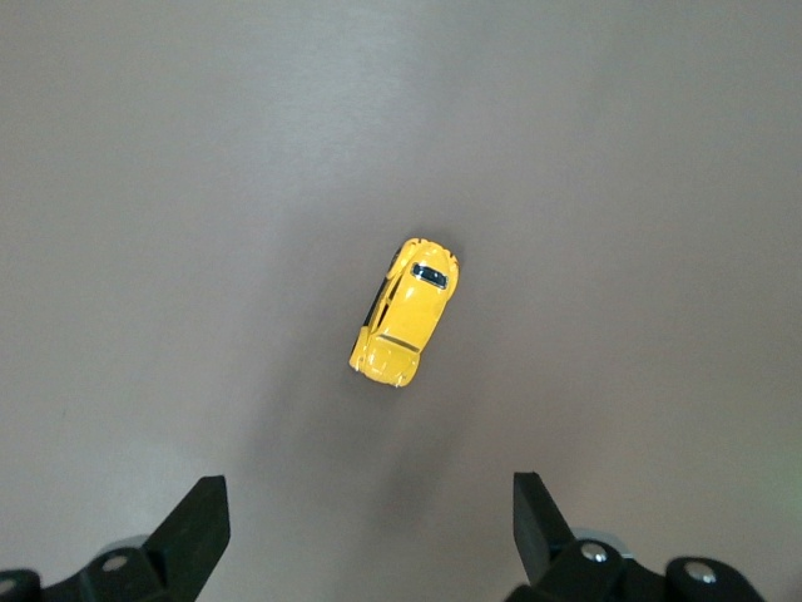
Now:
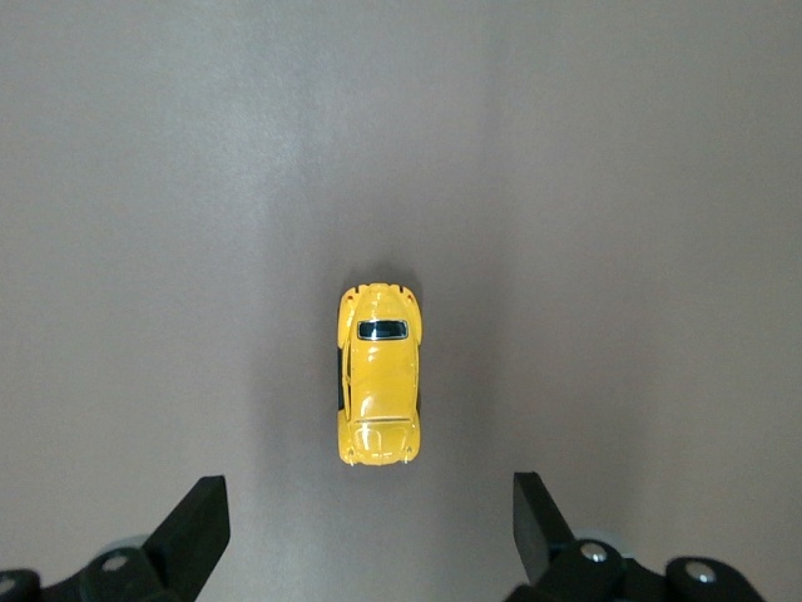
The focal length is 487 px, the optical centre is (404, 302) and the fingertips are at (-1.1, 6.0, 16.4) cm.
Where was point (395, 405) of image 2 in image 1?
[413, 334]
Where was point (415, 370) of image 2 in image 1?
[438, 316]
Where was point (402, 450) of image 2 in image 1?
[398, 376]
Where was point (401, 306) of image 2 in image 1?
[447, 266]
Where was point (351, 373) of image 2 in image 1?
[394, 296]
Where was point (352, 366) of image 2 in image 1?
[397, 291]
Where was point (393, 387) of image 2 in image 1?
[419, 319]
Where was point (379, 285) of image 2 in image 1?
[436, 244]
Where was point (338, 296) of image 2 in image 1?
[403, 240]
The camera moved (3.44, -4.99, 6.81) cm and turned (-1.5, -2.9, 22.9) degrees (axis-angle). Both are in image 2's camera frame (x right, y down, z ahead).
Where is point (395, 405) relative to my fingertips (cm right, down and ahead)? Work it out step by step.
In image 1: (413, 334)
Lens distortion: small
Corrected for the turn = (413, 334) rotated by (1.5, 2.9, -22.9) degrees = (446, 311)
Parallax in y = 311 - 405 = -94 px
Pixels from centre = 311 - 302 = 9 px
Depth = (focal length * move down - pixels from centre * move ahead) / parallax = (487 * (-4.99) - 9 * 6.81) / (-94) = (-2430.13 - 61.29) / (-94) = -2491.42 / (-94) = 26.5 cm
Right of the camera = (x - centre x) * depth / focal length = (395 - 404) * 26.5 / 487 = -0.5 cm
Down from the camera = (y - centre y) * depth / focal length = (405 - 302) * 26.5 / 487 = 5.6 cm
Offset = (right, down, depth) - fingertips = (-0.5, 5.6, 26.5) - (-1.1, 6.0, 16.4) = (0.6, -0.4, 10.1) cm
Between the fingers? no
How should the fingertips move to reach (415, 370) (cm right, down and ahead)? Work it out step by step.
In image 1: (438, 316)
Lens distortion: small
Corrected for the turn = (438, 316) rotated by (1.5, 2.9, -22.9) degrees = (462, 284)
Parallax in y = 284 - 370 = -86 px
Pixels from centre = 284 - 302 = -18 px
Depth = (focal length * move down - pixels from centre * move ahead) / parallax = (487 * (-4.99) - (-18) * 6.81) / (-86) = (-2430.13 - (-122.58)) / (-86) = -2307.55 / (-86) = 26.8 cm
Right of the camera = (x - centre x) * depth / focal length = (415 - 404) * 26.8 / 487 = 0.6 cm
Down from the camera = (y - centre y) * depth / focal length = (370 - 302) * 26.8 / 487 = 3.7 cm
Offset = (right, down, depth) - fingertips = (0.6, 3.7, 26.8) - (-1.1, 6.0, 16.4) = (1.7, -2.3, 10.4) cm
Between the fingers? no
